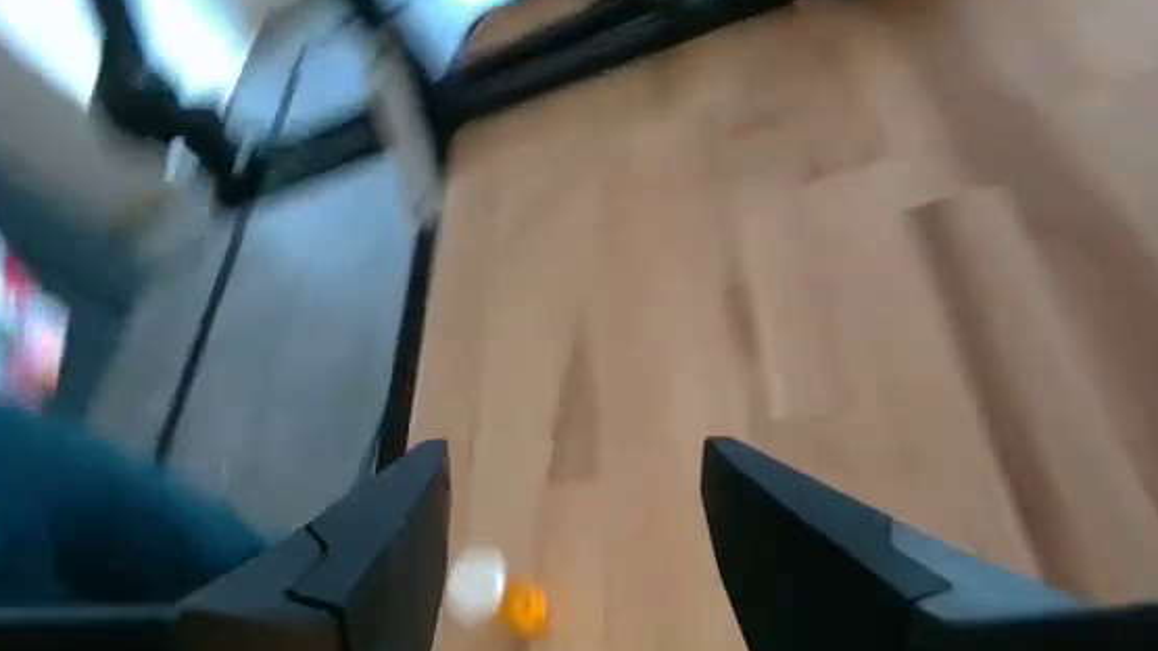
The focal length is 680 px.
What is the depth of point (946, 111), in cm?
38.6
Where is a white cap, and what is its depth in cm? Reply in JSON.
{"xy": [474, 589], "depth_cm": 29.9}
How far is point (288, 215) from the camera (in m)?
2.313
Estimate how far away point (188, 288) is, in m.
2.354
